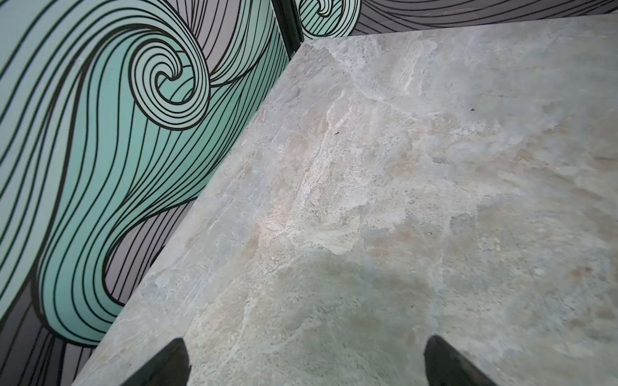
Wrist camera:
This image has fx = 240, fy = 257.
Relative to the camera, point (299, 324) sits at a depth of 183 millimeters.
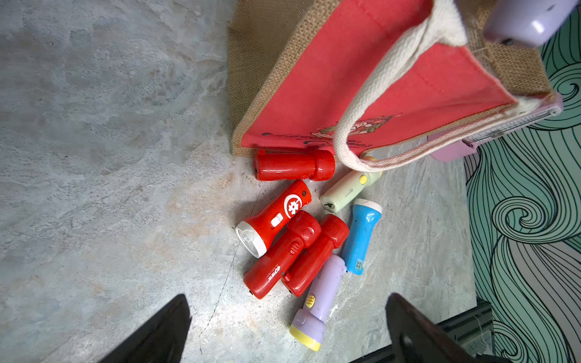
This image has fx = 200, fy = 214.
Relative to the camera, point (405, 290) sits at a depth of 422 millimeters.
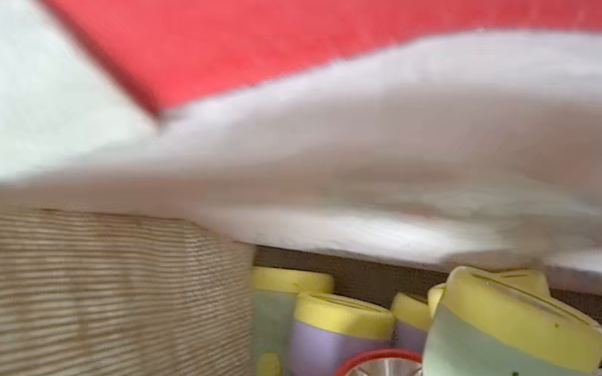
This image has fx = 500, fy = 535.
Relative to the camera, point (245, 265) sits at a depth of 235 millimeters.
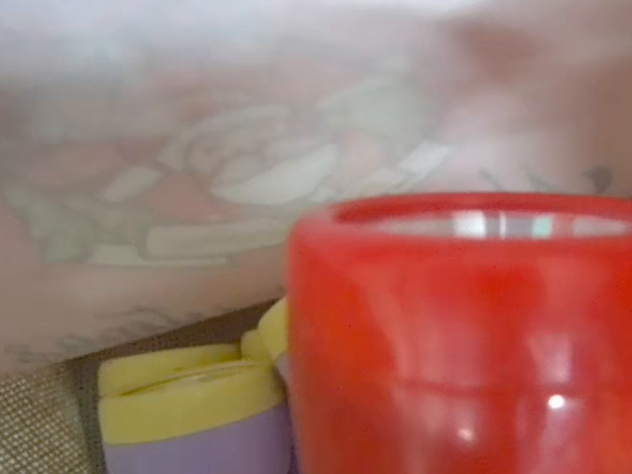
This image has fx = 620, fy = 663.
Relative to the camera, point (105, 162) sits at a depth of 102 millimeters.
